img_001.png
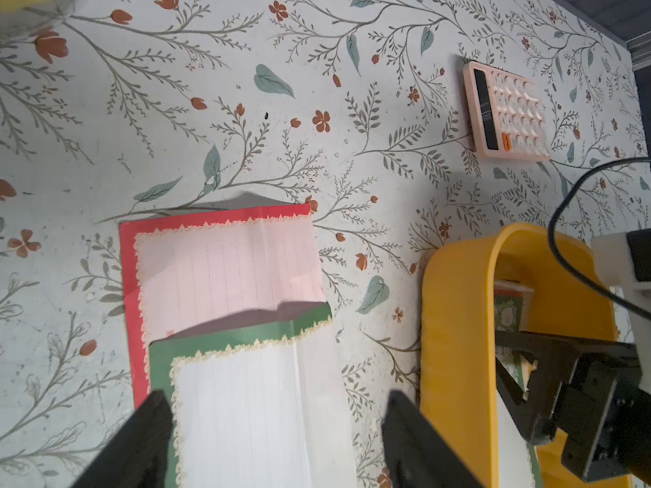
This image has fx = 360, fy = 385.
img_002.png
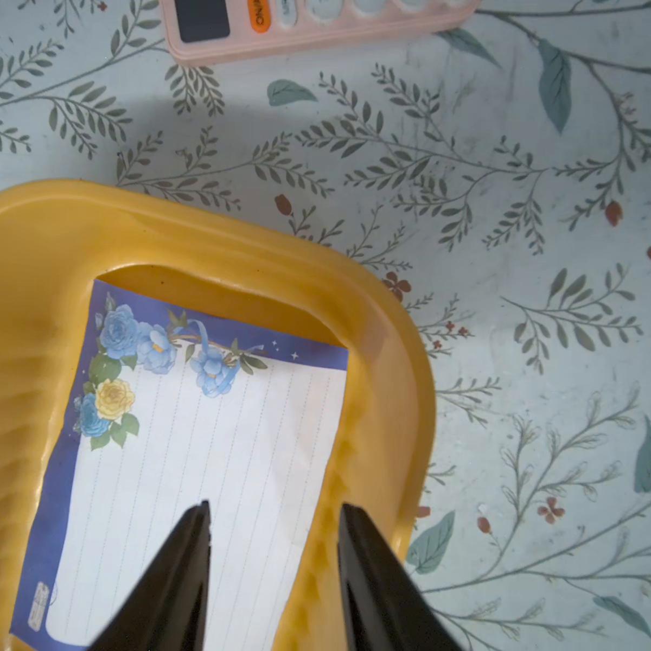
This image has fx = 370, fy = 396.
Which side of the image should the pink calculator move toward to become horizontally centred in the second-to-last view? left
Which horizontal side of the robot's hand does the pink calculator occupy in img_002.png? left
